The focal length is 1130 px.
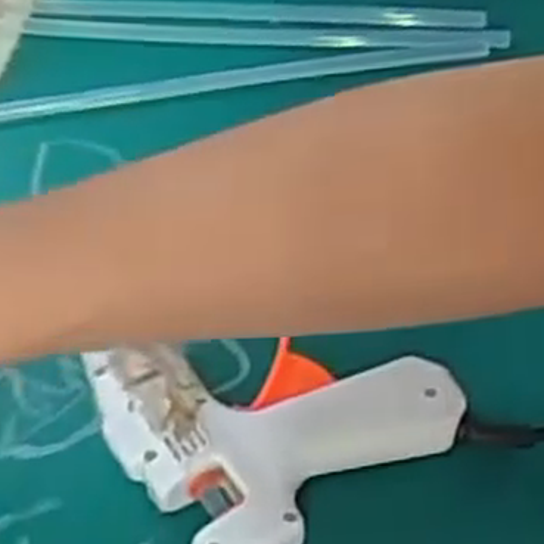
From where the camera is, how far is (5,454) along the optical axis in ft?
1.421

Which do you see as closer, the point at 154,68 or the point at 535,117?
the point at 535,117

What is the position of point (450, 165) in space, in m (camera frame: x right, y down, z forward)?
(0.053, -0.032, 0.340)

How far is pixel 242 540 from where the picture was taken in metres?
0.387

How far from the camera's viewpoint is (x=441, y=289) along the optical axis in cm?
35.3

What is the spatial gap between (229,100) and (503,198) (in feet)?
0.779

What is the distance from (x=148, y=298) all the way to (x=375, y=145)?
8.2 centimetres

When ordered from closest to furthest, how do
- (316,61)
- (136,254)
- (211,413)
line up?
(136,254) < (211,413) < (316,61)

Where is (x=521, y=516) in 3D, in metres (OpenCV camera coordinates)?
(0.087, 0.086, 0.416)

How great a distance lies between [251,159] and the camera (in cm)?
34.4

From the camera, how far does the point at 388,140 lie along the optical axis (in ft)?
1.126

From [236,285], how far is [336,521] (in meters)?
0.113

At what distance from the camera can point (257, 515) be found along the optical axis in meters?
0.390

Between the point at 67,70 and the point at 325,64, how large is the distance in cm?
13.1

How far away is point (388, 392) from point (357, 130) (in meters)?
0.116

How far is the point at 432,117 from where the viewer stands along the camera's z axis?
1.140 ft

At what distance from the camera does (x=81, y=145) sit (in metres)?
0.538

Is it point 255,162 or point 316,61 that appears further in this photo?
point 316,61

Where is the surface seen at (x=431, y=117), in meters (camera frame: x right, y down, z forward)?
(0.048, -0.047, 0.348)

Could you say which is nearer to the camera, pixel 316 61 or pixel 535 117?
pixel 535 117

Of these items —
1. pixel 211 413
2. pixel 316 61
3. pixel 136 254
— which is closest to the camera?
pixel 136 254

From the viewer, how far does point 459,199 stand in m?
0.342
